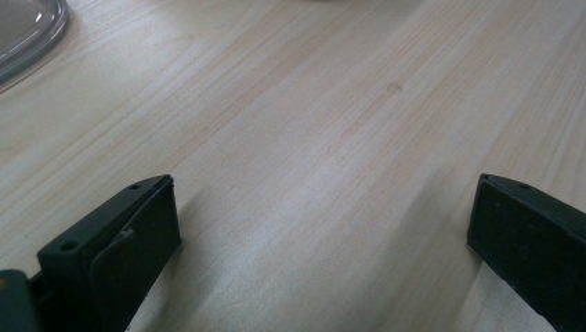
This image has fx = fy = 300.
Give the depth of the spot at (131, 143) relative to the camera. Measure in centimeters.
approximately 11.2 centimeters
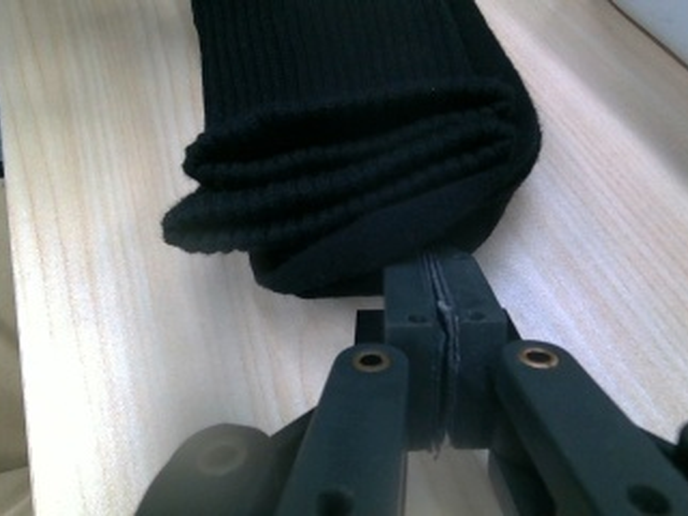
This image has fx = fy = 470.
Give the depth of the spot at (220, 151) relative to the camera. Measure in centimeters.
approximately 9.7 centimeters
